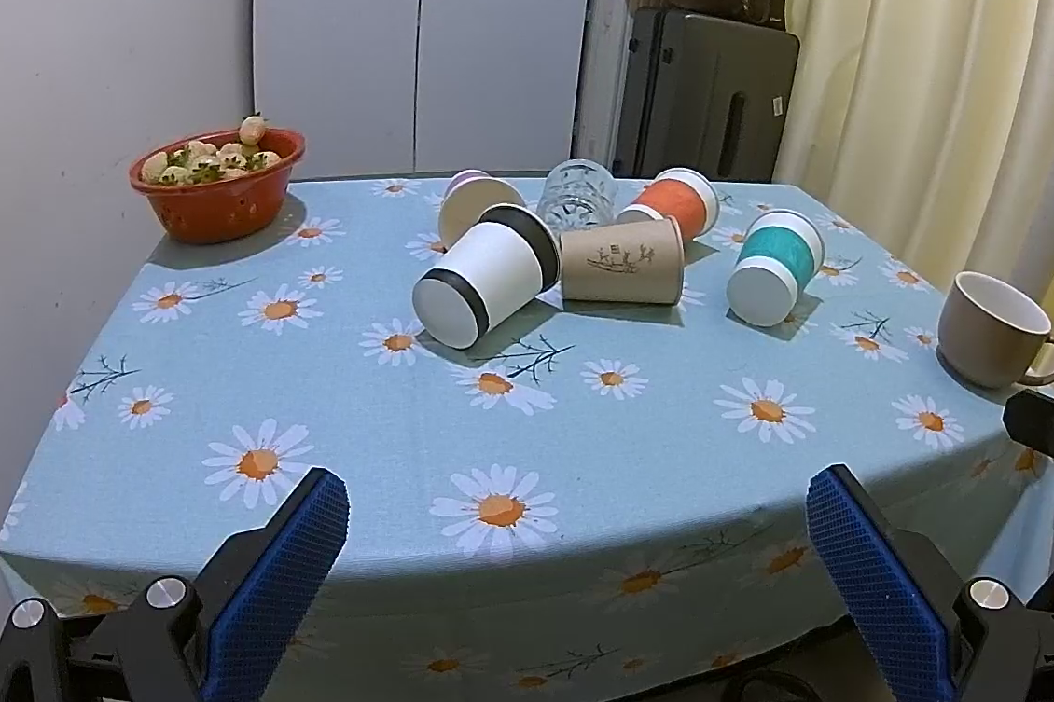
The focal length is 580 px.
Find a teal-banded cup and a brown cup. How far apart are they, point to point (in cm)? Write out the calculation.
Teal-banded cup: at (783, 251), depth ≈ 43.2 cm
Brown cup: at (617, 264), depth ≈ 41.4 cm
Difference in the image plane ≈ 13.3 cm
Depth difference = 43.2 - 41.4 = 1.8 cm
Total distance = √(difference in the image plane² + depth difference²) = √(13.3² + 1.8²) = 13.4 cm
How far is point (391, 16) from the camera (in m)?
1.452
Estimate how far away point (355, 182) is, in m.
0.615
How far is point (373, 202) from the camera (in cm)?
56.8
